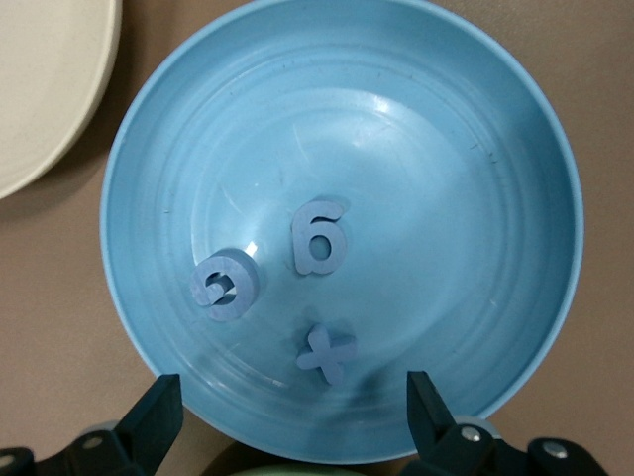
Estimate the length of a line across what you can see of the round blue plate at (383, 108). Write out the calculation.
True span ≈ 19.5 cm
Edge pixels: (101, 231), (581, 231)
Span in the image = 581 - 101 = 480 px
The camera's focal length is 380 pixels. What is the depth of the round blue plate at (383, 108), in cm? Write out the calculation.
Depth = focal length * true span / span in the image = 380 * 19.5 / 480 = 15.4 cm
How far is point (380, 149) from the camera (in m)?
0.17
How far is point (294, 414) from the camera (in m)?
0.19
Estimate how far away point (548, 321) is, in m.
0.15
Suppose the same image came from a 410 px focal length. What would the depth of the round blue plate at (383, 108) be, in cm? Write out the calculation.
Depth = focal length * true span / span in the image = 410 * 19.5 / 480 = 16.7 cm
